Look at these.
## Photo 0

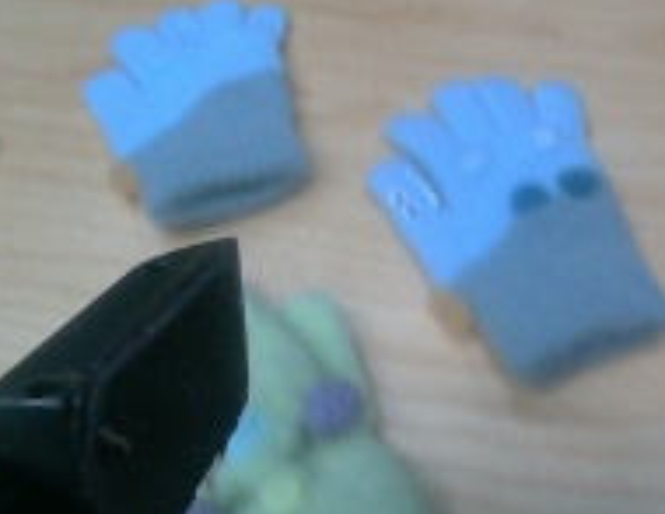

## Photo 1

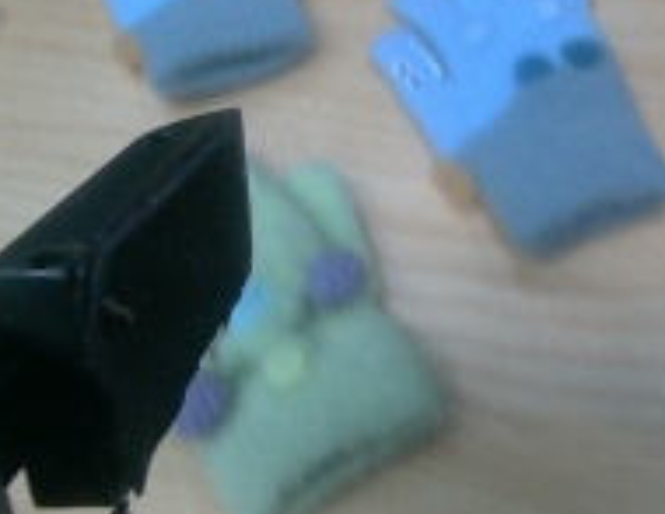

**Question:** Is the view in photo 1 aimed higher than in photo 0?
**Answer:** No

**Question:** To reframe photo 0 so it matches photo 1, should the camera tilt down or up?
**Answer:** Down

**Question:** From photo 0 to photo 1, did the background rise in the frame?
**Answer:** Yes

